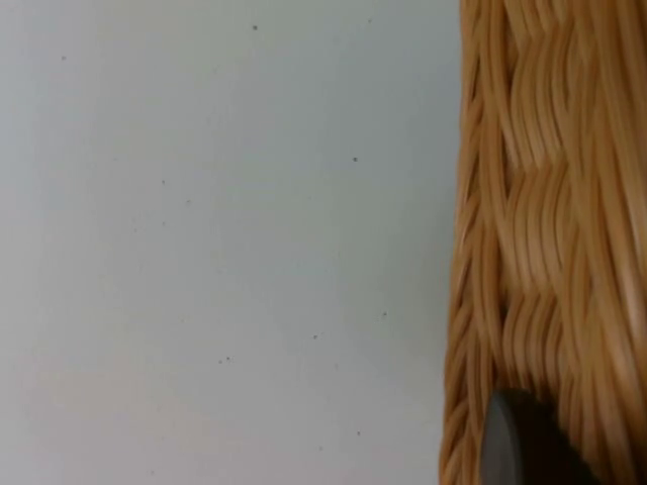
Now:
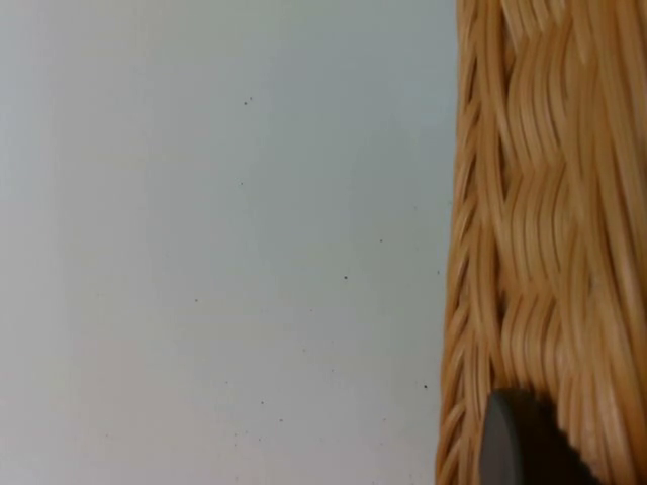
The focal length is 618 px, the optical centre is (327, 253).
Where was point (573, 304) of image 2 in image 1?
moved
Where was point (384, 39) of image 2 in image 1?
out of view
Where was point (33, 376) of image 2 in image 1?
out of view
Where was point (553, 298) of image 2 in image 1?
moved
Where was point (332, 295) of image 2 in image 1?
[231, 57]
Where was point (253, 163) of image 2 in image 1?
out of view
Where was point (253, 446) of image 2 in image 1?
[152, 235]
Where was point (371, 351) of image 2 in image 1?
[283, 123]
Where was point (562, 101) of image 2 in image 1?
moved
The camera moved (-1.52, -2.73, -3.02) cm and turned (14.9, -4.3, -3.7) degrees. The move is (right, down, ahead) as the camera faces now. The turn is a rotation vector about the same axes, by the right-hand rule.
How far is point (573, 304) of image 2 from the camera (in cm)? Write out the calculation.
Match in image 1: it moved, so can't triangulate
Estimated depth ≈ 10.4 cm
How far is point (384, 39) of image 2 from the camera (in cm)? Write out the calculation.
Match in image 1: out of view, so can't triangulate
Estimated depth ≈ 27.7 cm
